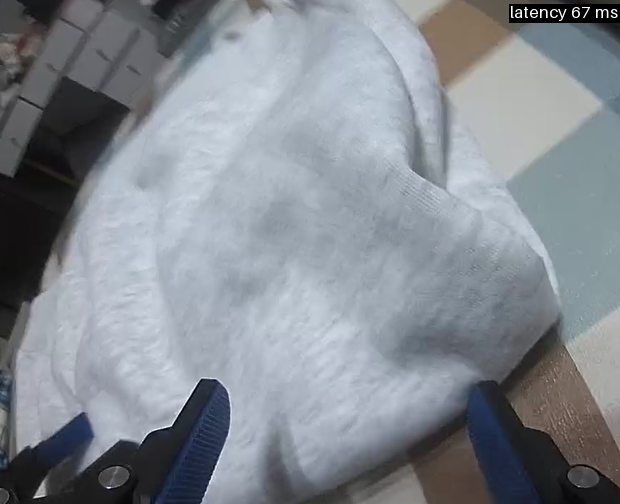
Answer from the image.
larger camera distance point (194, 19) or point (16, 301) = point (16, 301)
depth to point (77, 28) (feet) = 4
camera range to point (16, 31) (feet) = 5
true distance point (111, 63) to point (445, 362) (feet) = 6
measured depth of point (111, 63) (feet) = 5
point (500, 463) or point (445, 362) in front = point (500, 463)
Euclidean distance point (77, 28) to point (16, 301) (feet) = 5
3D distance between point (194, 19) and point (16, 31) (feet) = 3
